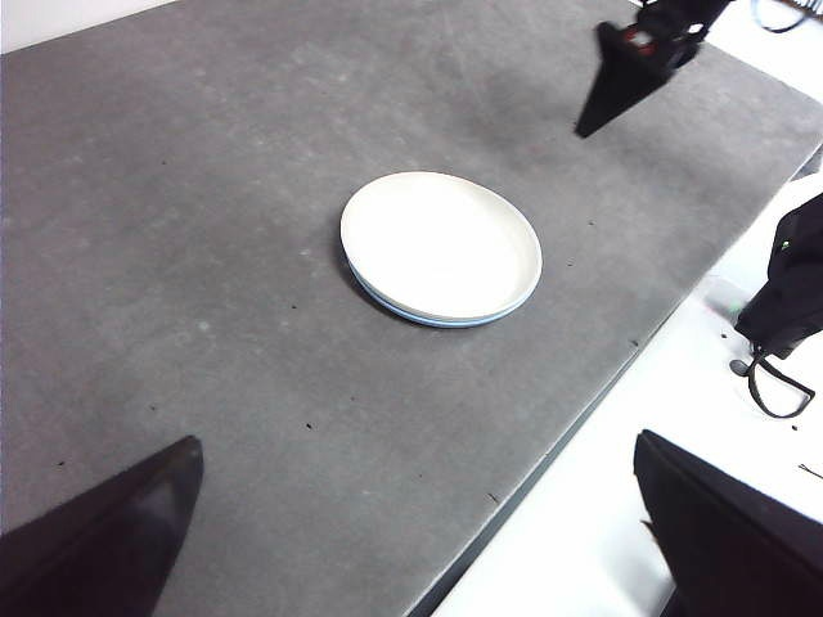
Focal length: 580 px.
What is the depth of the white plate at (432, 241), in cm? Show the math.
Actual size ~ 19.8 cm
Edge pixels: (345, 246), (539, 246)
Size in the image = 539 - 345 = 194 px
Distance from the camera = focal length * actual size / size in the image = 580 * 19.8 / 194 = 59.2 cm
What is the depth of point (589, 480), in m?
0.482
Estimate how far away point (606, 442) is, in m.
0.504
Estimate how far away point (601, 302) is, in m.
0.599
